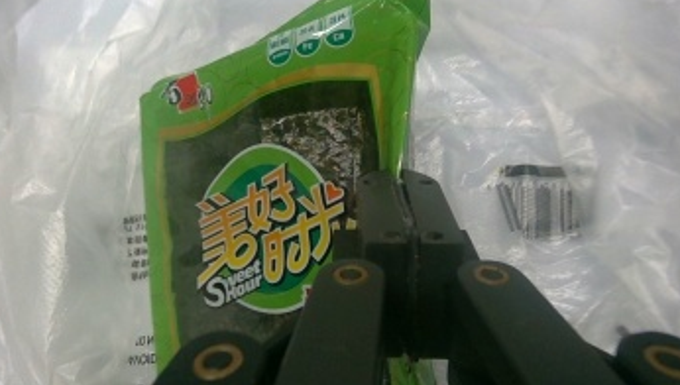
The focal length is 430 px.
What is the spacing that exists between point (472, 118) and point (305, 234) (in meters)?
0.08

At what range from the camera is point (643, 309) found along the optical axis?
0.413ft

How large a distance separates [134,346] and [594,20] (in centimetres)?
20.6

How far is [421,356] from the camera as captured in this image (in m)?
0.08

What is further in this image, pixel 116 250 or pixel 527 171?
pixel 116 250

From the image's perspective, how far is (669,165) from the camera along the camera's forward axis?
13.5cm

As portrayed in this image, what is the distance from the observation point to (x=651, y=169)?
13.6cm

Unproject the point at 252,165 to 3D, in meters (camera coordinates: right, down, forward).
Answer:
(-0.028, -0.009, 0.138)

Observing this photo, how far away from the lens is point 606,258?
5.32 inches

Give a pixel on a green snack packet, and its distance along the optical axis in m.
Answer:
(278, 232), 0.130 m

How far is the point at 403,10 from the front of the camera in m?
0.12

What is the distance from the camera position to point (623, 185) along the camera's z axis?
13.9 centimetres

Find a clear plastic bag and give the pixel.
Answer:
(631, 95)

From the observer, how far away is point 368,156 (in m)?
0.12

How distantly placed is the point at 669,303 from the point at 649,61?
3.17 inches

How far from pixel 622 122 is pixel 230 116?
0.13 m

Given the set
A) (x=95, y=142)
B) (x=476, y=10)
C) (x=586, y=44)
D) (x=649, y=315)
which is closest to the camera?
(x=649, y=315)

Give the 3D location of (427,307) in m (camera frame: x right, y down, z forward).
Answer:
(0.017, 0.022, 0.081)

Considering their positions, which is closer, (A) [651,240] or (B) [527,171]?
(A) [651,240]
